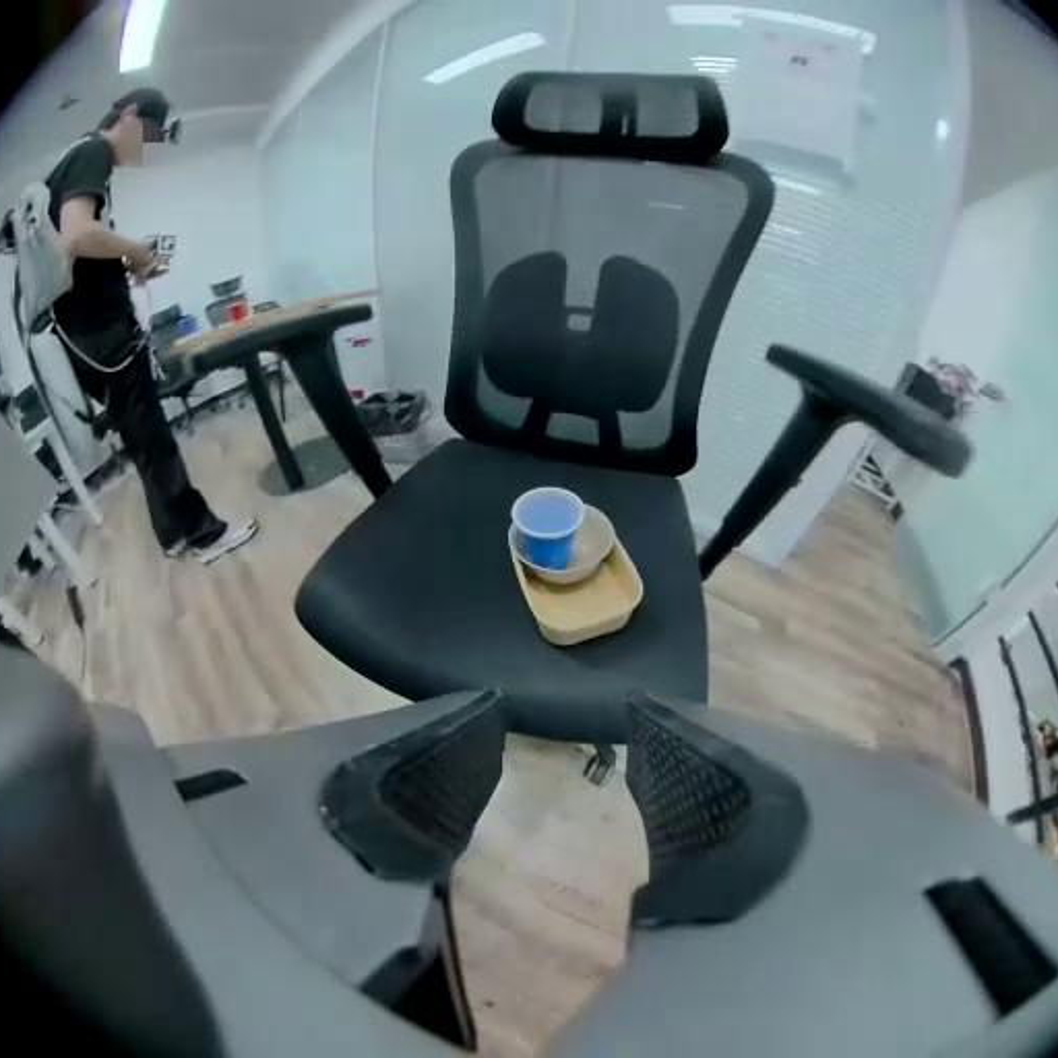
The blue cup at column 546, row 515 measures 6.8 centimeters across.
The distance from the camera to the blue cup at column 546, row 515 comes out to 32.2 centimeters.
